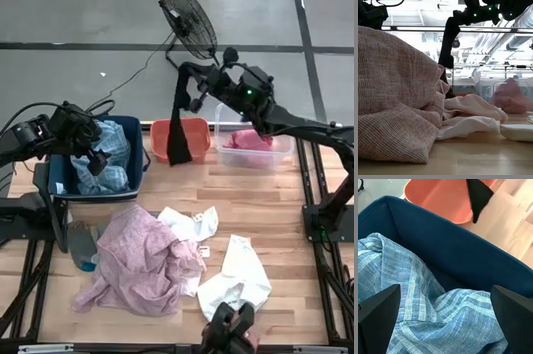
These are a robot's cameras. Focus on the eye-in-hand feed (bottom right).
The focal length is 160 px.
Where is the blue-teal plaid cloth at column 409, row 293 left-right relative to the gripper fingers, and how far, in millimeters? 38 mm left
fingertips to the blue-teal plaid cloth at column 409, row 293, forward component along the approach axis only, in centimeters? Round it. 7 cm
